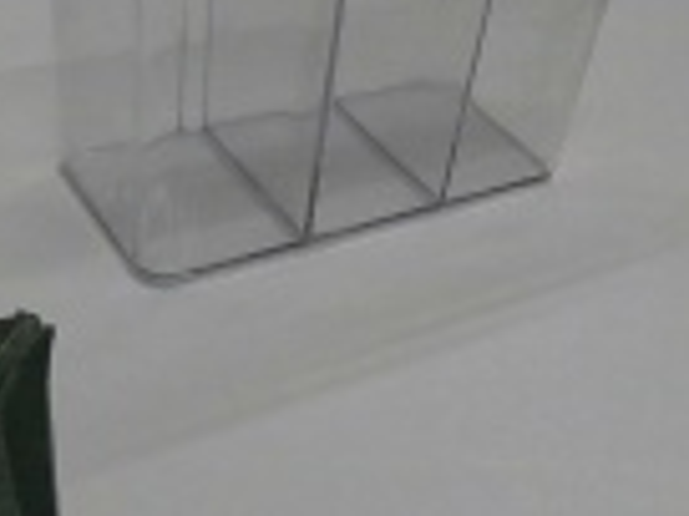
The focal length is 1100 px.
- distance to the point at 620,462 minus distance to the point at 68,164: -4.8 centimeters
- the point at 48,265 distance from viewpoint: 25.6 centimeters
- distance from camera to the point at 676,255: 29.6 centimeters
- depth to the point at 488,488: 22.1 centimeters
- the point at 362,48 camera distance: 24.5 centimeters
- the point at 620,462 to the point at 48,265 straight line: 13.7 centimeters
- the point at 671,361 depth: 26.1 centimeters
